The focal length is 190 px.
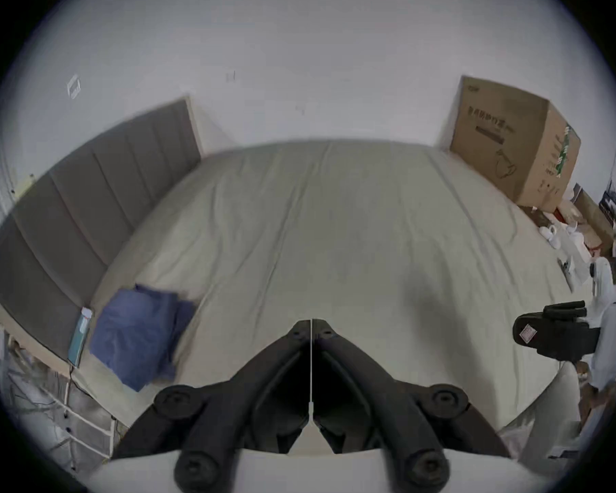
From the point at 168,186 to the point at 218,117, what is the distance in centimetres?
46.5

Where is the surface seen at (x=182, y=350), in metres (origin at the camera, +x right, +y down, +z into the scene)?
(-0.206, 0.171, 0.245)

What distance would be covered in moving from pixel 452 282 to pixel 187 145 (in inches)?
45.06

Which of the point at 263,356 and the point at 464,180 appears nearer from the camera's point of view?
the point at 263,356

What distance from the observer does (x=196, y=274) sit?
1.170 feet

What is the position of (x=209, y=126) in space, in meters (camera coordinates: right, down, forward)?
(-0.540, -0.648, 0.834)

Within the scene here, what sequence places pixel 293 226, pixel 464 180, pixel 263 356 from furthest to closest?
pixel 464 180, pixel 293 226, pixel 263 356

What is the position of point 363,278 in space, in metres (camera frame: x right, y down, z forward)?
(0.097, 0.057, 0.329)

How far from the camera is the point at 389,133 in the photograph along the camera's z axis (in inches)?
34.35

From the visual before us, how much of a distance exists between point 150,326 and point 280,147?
912 mm

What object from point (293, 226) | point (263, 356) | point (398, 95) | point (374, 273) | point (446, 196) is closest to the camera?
point (263, 356)

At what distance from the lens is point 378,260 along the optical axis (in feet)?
1.163

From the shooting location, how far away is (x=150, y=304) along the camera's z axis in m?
0.271

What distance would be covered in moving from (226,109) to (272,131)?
0.281 m

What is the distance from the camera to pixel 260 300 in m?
0.313

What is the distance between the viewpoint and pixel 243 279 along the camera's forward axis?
34.4 centimetres

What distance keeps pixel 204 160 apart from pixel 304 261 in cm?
92.5

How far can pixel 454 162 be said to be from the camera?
0.738 m

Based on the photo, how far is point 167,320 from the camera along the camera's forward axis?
0.257 metres

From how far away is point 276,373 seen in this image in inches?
2.59

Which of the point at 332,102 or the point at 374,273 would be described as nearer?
the point at 374,273

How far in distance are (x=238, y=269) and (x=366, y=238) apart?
270 millimetres

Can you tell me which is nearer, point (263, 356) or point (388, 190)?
point (263, 356)
